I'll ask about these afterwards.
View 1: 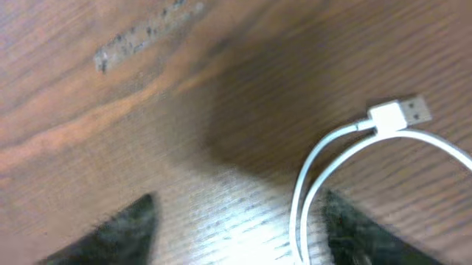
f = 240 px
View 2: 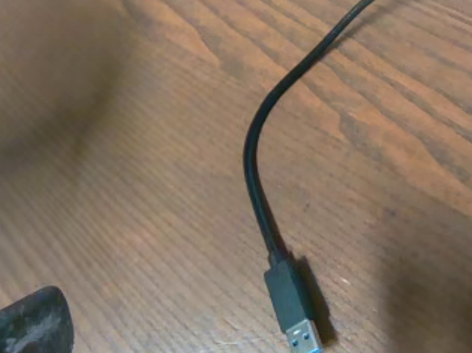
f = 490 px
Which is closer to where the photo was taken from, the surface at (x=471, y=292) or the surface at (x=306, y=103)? the surface at (x=471, y=292)
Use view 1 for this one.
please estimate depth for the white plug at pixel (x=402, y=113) 12cm
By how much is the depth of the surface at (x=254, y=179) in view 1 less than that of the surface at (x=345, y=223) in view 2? 7cm
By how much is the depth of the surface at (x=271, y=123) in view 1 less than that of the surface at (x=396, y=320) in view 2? 5cm
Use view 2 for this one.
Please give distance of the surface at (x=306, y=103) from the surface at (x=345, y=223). 7cm
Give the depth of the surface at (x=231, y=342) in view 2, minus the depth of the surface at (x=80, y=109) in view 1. 5cm
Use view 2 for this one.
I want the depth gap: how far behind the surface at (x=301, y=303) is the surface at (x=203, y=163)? 6cm
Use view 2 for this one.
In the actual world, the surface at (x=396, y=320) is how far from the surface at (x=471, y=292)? 3cm
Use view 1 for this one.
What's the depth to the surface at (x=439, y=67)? 12cm
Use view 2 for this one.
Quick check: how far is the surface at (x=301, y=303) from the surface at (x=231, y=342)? 4cm
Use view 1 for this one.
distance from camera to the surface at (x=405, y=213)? 12cm
